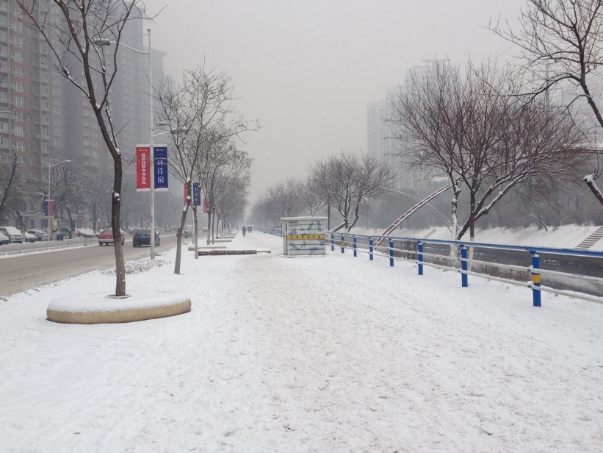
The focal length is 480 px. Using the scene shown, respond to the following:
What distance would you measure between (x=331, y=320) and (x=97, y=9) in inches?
350

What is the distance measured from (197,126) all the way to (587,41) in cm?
1815

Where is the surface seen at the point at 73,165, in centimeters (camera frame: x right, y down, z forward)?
(-3578, -953, 7521)

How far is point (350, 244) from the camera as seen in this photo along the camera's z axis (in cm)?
2713

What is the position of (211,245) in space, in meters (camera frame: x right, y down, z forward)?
(-7.04, 1.46, 37.96)

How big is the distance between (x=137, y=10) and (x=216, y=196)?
28.8 m

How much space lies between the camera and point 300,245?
25.0 meters

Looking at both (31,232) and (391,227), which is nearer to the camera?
(391,227)

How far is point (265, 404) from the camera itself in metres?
4.82

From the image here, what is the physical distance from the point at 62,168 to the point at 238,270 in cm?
6029

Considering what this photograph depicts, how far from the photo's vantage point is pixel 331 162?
43355 millimetres

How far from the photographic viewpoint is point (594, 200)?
4861 centimetres

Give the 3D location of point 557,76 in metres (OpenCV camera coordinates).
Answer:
(6.19, -3.64, 11.80)

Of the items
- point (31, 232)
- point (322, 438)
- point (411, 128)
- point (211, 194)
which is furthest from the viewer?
point (31, 232)

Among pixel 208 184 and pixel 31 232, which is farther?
pixel 31 232

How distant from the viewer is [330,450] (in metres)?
3.85

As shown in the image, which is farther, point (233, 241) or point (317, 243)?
point (233, 241)

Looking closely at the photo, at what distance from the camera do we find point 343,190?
135ft

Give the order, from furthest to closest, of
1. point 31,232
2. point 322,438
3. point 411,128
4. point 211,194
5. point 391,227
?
1. point 31,232
2. point 391,227
3. point 211,194
4. point 411,128
5. point 322,438

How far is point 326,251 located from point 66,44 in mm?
20225

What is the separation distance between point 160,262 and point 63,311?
14.7 m

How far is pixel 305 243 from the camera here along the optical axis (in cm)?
2502

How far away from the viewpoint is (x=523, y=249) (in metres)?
9.96
